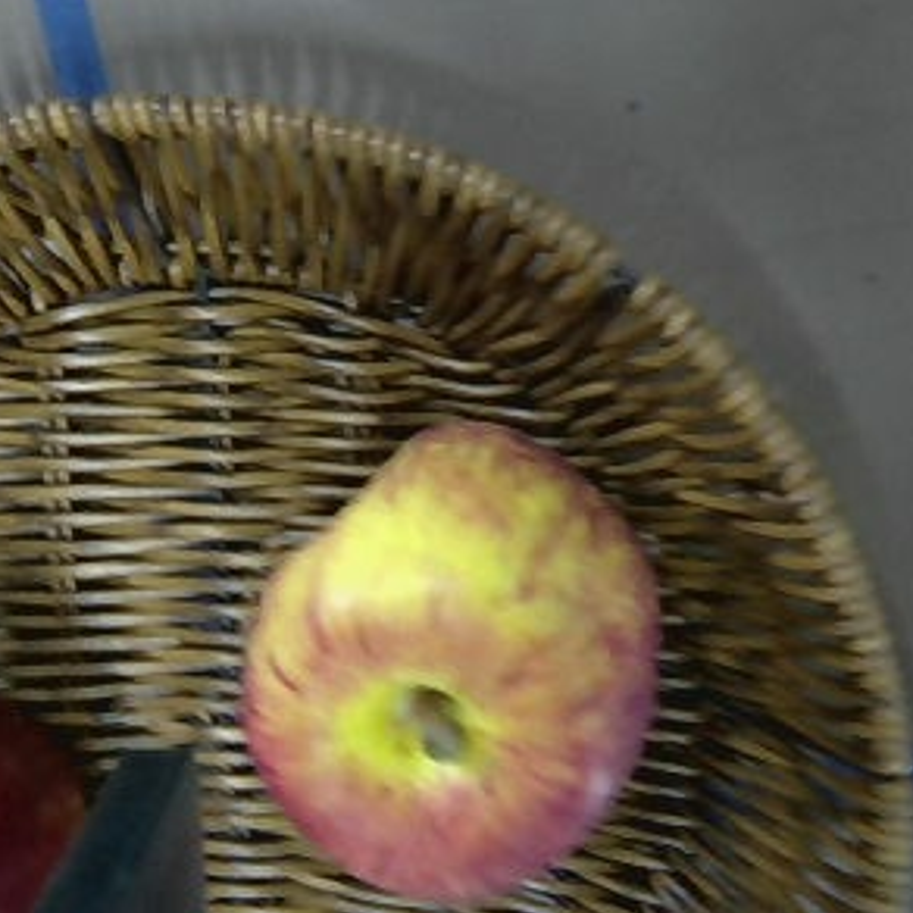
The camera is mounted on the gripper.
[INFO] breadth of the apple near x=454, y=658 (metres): 0.070
